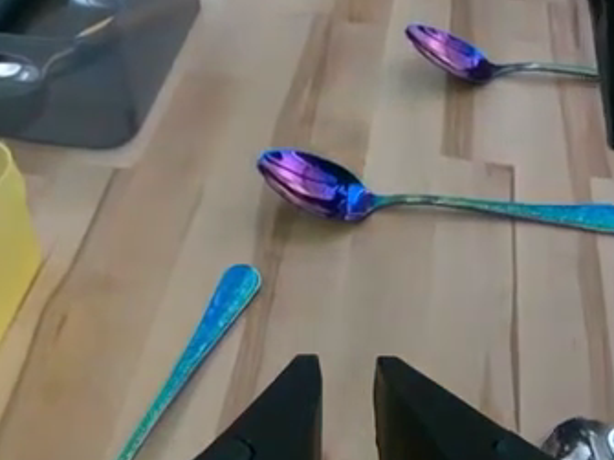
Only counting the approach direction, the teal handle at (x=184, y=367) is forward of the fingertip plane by 15cm.
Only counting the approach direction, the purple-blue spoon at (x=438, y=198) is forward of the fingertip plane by 23cm.
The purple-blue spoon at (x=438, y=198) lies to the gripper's right.
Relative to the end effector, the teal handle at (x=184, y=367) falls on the left.
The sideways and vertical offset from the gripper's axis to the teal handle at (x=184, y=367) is 6cm to the left and 8cm down.
